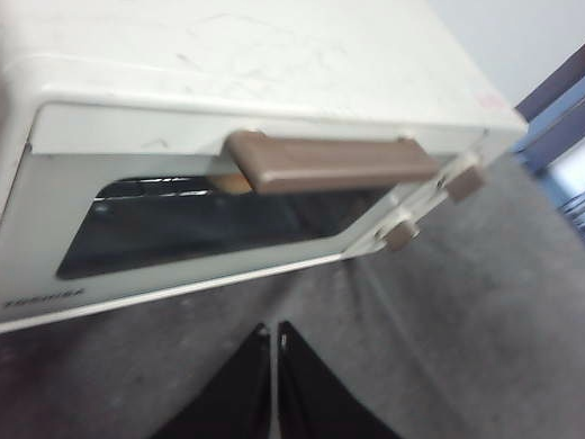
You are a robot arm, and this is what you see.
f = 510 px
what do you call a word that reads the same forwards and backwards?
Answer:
It's called a palindrome.
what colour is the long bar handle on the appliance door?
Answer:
brown
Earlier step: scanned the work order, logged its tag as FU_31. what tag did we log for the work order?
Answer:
FU_31
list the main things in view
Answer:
toaster oven, grey surface, dark gripper fingers
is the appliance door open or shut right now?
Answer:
The door is shut.
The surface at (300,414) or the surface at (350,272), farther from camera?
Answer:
The surface at (350,272).
